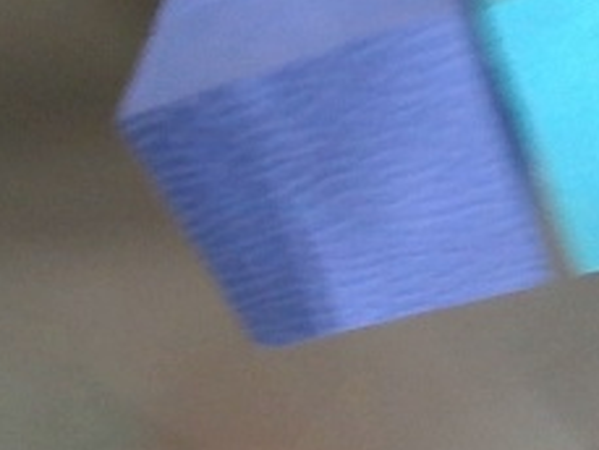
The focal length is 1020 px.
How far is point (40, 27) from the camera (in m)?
0.228
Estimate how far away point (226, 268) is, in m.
0.191
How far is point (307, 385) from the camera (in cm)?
30.2
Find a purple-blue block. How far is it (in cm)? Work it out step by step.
Location: (309, 111)
Edges: (141, 156), (484, 73)
Size in the image = √((484 − 141)² + (156 − 73)²) = 353 px
Real size ≈ 5.9 cm
Depth = focal length × real size / size in the image = 1020 × 5.9 / 353 = 17.0 cm
